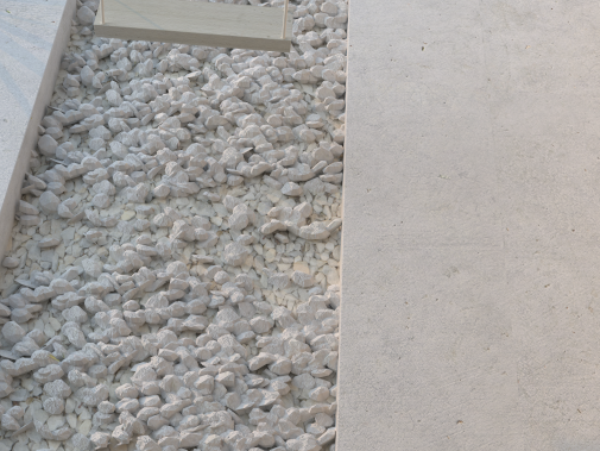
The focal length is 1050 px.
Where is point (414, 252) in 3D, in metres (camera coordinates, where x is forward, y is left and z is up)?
(2.62, -0.28, -0.07)

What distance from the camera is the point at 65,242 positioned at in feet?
8.60

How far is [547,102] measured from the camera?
309 centimetres

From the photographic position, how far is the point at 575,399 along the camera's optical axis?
2.33m

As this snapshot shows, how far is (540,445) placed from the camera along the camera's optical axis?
223 centimetres

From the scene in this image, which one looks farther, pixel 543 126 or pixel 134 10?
pixel 543 126

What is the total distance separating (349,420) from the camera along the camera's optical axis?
224 cm

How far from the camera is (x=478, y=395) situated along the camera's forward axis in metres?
2.31

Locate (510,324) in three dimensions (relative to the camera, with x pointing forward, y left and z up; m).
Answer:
(2.47, -0.49, -0.23)

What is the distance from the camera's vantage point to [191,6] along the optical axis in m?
2.60

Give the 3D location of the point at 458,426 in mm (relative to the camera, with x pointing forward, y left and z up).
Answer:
(2250, -342, -432)

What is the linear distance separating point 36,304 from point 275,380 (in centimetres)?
60

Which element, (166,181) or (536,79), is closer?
(166,181)

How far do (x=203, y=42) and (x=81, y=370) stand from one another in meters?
0.83

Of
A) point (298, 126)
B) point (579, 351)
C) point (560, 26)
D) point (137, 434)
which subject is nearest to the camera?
point (137, 434)

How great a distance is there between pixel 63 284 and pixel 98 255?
0.55 ft

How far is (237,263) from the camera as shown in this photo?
260cm

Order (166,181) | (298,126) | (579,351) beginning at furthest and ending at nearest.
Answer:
(298,126) → (166,181) → (579,351)

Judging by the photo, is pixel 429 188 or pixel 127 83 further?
pixel 127 83

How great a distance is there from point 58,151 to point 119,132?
196mm

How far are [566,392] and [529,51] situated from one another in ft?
4.15

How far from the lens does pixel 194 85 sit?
3107 mm

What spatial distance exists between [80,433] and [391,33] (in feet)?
5.39
